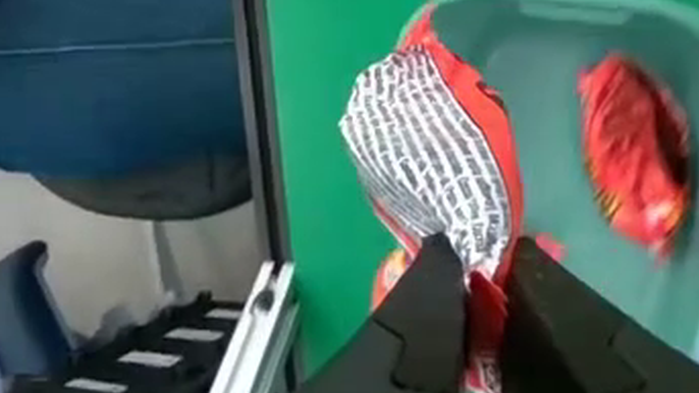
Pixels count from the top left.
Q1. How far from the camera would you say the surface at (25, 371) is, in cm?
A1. approx. 89.1 cm

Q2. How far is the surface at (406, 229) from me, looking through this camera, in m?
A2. approx. 0.113 m

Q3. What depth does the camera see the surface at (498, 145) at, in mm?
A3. approx. 110 mm

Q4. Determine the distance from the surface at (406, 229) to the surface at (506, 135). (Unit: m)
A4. approx. 0.023 m

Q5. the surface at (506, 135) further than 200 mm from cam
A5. nope

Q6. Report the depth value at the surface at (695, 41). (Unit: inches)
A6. approx. 6.8 in

